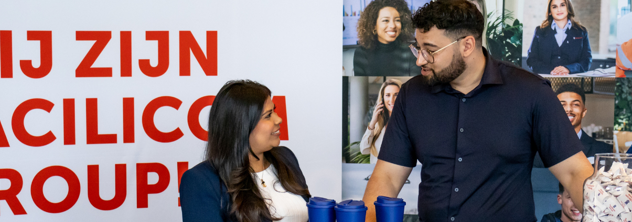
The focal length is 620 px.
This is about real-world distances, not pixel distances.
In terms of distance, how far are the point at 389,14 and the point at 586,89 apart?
109 cm

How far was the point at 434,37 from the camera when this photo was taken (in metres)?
2.23

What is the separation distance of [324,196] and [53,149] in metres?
1.34

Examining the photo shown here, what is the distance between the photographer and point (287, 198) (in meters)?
2.21

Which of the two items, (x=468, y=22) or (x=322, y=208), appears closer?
(x=322, y=208)

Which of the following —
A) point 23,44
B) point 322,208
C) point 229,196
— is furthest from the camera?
point 23,44

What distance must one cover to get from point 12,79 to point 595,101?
2.88 meters

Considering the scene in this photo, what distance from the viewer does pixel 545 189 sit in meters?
3.21

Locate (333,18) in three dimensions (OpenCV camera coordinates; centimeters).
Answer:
(9, -47, 313)

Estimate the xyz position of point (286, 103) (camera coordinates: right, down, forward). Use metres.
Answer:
(-0.15, -0.04, 3.16)

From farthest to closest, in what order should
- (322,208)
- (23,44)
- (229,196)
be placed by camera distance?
1. (23,44)
2. (229,196)
3. (322,208)

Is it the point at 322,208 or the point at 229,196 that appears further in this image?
the point at 229,196

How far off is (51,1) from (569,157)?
8.05 feet

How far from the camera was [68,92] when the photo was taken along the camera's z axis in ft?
10.2

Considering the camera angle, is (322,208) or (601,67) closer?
(322,208)

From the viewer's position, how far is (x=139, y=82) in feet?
10.3

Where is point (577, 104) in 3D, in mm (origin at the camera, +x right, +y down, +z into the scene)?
(1348, -31, 3144)

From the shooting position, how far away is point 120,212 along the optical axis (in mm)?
3150

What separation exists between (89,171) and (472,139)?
6.29 ft

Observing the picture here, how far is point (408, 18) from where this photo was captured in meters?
3.28

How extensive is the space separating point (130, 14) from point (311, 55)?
912mm

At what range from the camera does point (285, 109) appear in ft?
10.4

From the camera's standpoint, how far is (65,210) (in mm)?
3132
